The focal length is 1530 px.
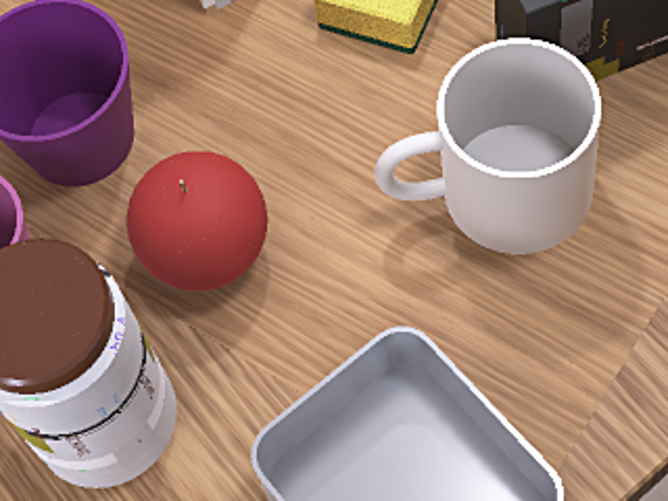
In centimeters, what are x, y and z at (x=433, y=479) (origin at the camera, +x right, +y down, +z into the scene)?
(5.0, 11.5, 78.1)

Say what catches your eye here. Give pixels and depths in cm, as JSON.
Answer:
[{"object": "cup", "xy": [55, 88], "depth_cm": 89.5}]

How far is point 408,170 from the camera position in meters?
0.862

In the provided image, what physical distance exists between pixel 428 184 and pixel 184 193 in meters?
0.134

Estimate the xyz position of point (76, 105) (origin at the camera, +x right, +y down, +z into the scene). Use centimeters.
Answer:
(-15.2, -8.5, 89.8)

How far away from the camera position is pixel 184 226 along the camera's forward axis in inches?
30.94

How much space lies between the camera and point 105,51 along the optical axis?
2.822ft

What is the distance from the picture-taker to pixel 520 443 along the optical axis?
0.740 m

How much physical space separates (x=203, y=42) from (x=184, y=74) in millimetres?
24

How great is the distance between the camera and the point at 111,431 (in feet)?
2.411

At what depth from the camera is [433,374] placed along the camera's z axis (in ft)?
2.628

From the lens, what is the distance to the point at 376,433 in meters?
0.794

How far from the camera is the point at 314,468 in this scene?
2.589ft
